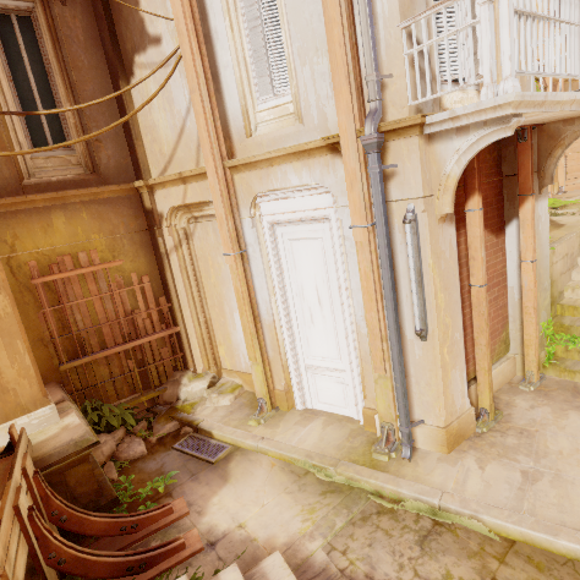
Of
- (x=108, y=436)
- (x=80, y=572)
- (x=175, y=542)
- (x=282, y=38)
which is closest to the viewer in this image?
(x=80, y=572)

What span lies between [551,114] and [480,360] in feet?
11.3

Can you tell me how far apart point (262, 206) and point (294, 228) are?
660 millimetres

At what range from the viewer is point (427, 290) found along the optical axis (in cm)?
499

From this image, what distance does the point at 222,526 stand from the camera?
5.30m

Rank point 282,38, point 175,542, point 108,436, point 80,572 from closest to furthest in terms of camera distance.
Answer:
point 80,572
point 175,542
point 282,38
point 108,436

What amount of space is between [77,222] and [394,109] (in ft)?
19.5

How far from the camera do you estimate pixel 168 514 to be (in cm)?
561

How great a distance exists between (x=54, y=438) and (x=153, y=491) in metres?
1.67

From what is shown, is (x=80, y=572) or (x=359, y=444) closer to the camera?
(x=80, y=572)

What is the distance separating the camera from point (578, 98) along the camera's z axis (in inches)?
166

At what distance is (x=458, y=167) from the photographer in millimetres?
4418

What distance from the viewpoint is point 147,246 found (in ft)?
26.7

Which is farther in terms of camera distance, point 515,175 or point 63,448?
point 515,175

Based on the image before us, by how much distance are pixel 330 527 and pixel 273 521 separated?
2.55 ft

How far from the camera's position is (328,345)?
668cm

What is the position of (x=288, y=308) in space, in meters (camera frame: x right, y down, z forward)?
(-0.01, 0.32, 6.92)

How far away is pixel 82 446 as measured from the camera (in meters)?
5.36

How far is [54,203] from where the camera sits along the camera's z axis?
283 inches

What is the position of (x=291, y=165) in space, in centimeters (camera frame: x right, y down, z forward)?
(5, -185, 576)

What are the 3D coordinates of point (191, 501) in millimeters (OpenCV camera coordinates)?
(-1394, 3035, 5865)

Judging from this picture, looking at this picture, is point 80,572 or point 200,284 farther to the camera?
point 200,284

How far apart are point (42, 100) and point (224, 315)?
5238 millimetres
